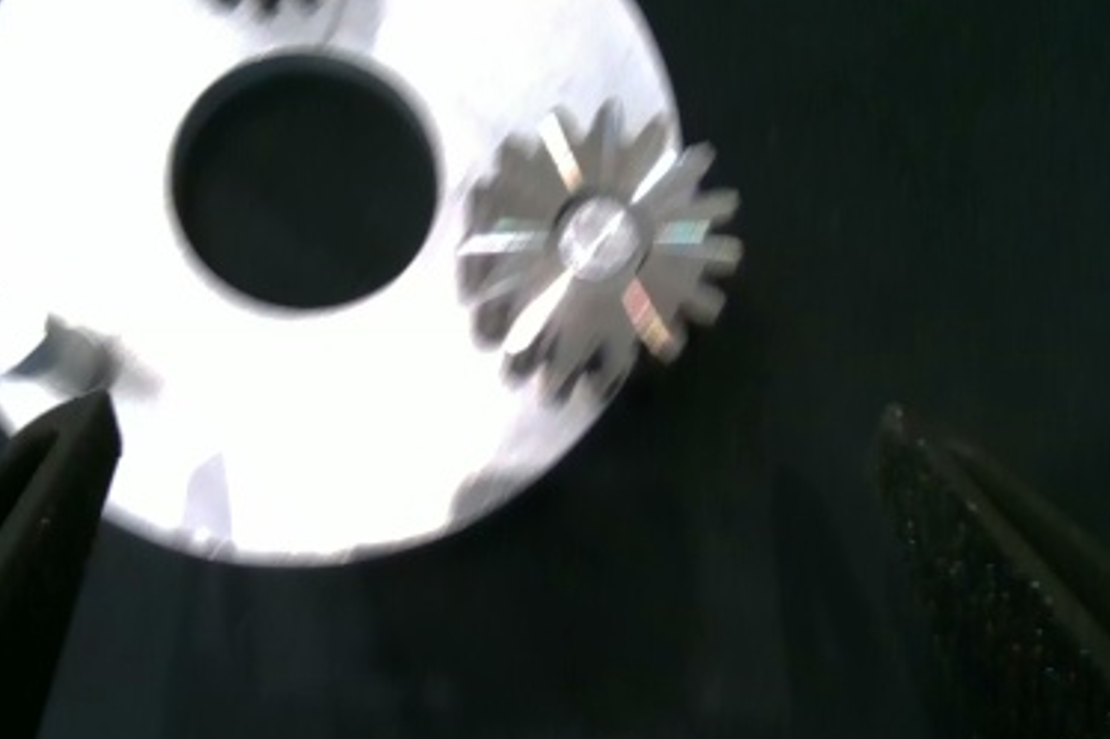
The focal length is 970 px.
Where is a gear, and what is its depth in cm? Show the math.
Location: (598, 250)
Edge pixels: (531, 134), (665, 361)
Apparent size = sqrt((665 - 531)**2 + (361 - 134)**2) = 264 px
Physical size ~ 4.0 cm
Distance = focal length * physical size / apparent size = 970 * 4.0 / 264 = 14.7 cm
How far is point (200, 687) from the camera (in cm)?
17.6
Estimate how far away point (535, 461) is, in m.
0.168
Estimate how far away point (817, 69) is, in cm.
18.3
